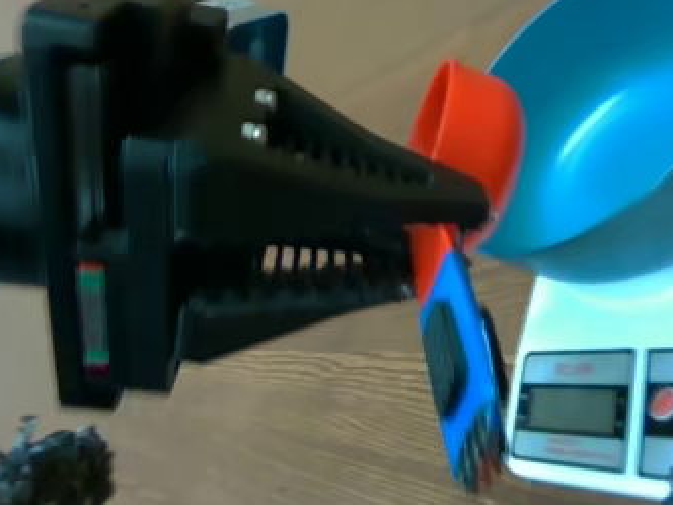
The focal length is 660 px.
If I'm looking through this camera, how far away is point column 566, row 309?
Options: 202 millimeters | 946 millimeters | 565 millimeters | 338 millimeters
338 millimeters
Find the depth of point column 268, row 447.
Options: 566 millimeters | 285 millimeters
566 millimeters
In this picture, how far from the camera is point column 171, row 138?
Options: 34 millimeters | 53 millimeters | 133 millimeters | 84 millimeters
133 millimeters
